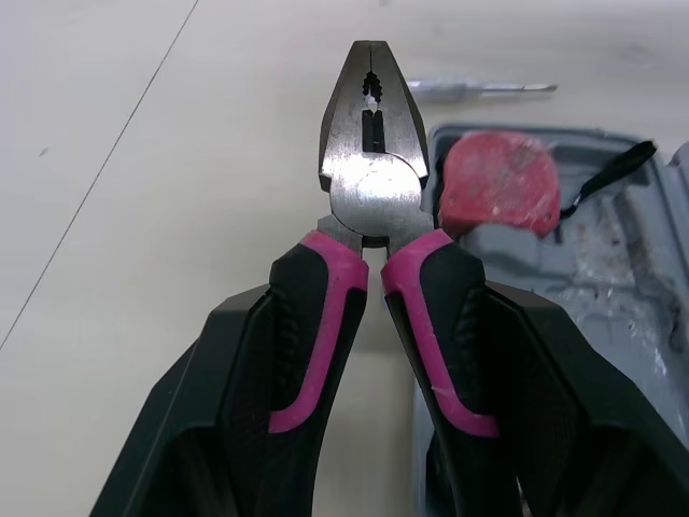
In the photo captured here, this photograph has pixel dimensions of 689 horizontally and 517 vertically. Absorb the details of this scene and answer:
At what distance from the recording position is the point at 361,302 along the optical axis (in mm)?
89

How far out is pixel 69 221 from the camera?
0.242m

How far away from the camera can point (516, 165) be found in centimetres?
20.9

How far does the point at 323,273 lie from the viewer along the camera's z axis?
0.086 m

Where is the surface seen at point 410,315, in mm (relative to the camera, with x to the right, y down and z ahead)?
(13, 10, 79)

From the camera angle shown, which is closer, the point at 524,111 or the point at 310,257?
the point at 310,257

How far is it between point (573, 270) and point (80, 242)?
257 millimetres

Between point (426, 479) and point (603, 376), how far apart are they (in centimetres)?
10.3

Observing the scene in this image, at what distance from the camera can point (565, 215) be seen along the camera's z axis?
21.0 centimetres

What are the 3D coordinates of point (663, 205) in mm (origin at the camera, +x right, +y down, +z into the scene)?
(156, -26, 200)

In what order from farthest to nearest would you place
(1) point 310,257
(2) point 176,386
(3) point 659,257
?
(3) point 659,257 → (1) point 310,257 → (2) point 176,386

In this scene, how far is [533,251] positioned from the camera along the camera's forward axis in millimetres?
193

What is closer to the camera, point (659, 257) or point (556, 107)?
point (659, 257)

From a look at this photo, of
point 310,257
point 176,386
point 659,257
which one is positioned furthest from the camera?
point 659,257

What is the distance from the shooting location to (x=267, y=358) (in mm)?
75

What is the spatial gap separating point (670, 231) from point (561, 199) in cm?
5.0

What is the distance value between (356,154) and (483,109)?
19.8 cm

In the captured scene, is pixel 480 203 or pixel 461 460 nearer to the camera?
pixel 461 460

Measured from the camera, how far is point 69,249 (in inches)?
9.15

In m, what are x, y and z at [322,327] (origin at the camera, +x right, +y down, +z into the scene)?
(-0.004, 0.013, 0.082)

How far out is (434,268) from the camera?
0.275 ft

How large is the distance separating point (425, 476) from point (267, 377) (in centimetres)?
9.5

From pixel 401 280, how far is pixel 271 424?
3.6cm
